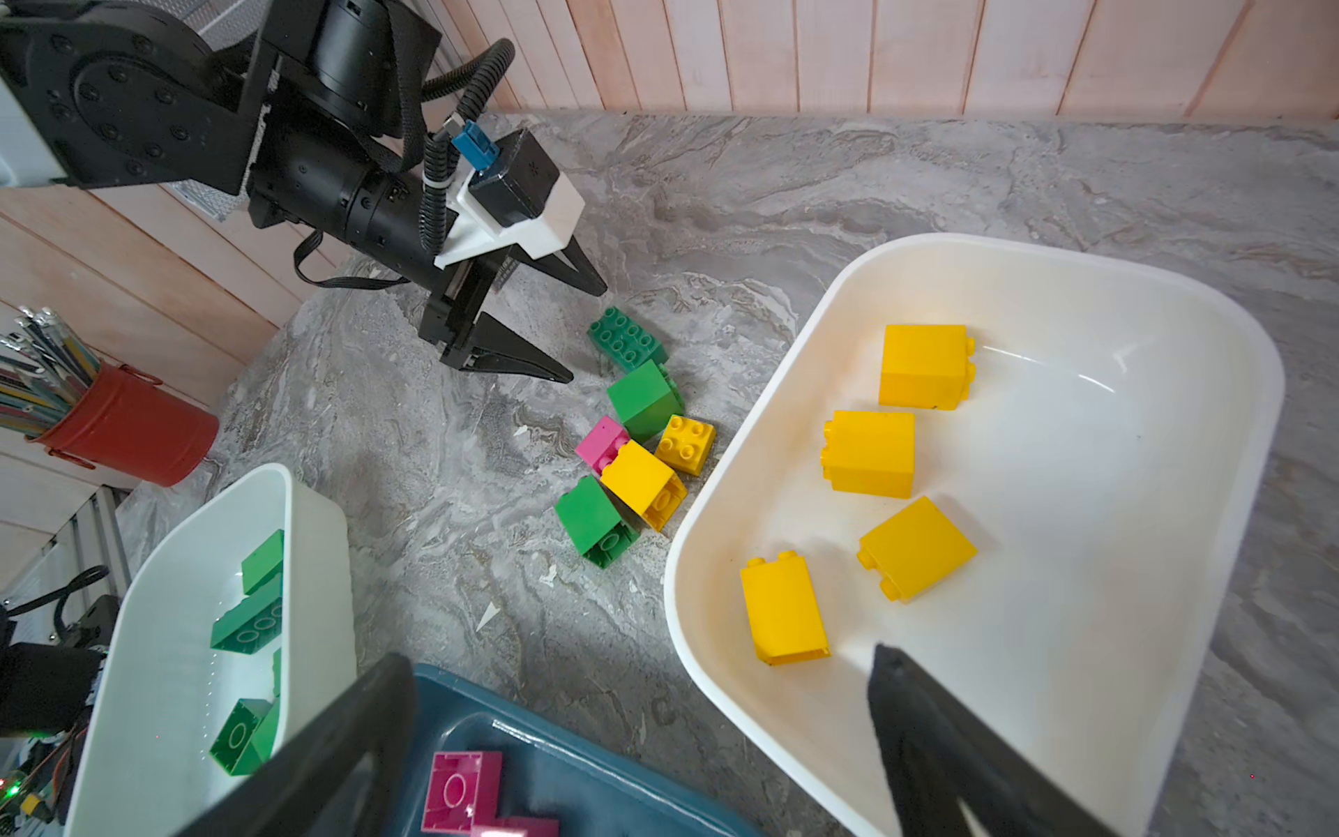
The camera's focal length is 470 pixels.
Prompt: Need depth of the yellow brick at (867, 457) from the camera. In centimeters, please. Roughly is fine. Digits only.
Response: 24

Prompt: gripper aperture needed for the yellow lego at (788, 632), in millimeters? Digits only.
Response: 32

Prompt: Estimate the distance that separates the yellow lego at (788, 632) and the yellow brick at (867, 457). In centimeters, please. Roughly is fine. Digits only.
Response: 9

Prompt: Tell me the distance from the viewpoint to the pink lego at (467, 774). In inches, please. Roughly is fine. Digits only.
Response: 10

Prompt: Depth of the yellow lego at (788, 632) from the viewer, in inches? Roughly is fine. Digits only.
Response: 8

